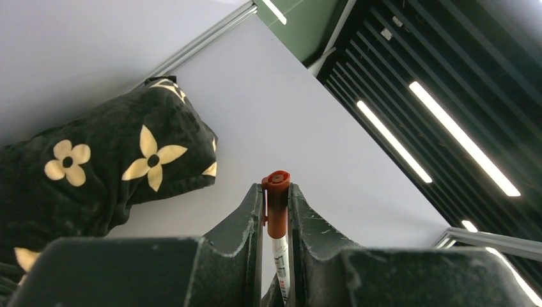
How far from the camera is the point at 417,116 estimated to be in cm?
250.4

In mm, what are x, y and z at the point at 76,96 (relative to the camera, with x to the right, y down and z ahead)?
(-560, -161, 767)

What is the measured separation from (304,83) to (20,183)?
0.806 metres

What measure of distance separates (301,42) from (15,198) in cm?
204.5

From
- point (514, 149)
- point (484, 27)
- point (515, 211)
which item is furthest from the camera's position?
point (515, 211)

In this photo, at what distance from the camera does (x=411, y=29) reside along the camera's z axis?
1.914m

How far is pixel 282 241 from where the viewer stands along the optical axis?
170mm

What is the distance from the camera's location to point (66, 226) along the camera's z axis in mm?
616

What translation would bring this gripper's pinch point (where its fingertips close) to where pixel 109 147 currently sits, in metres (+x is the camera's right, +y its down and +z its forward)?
(-0.399, -0.034, 0.509)

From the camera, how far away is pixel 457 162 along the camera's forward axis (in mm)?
2481

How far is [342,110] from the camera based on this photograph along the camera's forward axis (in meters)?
0.947

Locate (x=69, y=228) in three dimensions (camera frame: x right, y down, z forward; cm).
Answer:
(-47.0, 16.9, 62.1)

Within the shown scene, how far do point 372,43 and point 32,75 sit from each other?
2333 millimetres

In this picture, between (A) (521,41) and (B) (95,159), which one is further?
(A) (521,41)

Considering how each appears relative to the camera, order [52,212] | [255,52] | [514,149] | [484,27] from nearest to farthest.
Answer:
1. [52,212]
2. [255,52]
3. [484,27]
4. [514,149]

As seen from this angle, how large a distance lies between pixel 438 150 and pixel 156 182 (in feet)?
8.633

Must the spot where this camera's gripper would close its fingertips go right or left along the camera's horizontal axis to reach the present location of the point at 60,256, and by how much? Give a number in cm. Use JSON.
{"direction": "left", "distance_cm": 2.6}

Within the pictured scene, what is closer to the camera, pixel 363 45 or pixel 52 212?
pixel 52 212

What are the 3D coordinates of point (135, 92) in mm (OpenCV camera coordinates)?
(-394, -172, 770)

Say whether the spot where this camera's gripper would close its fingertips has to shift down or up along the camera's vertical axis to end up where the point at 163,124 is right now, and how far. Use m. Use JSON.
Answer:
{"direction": "up", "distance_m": 0.095}

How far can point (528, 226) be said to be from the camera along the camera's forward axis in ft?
7.467

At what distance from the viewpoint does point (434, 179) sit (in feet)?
9.700

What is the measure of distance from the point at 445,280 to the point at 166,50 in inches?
38.53

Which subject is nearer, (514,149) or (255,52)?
(255,52)

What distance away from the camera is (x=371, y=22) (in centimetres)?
220.7

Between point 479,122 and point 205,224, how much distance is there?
2092 millimetres

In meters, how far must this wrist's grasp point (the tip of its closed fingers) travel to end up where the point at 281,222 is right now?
0.021
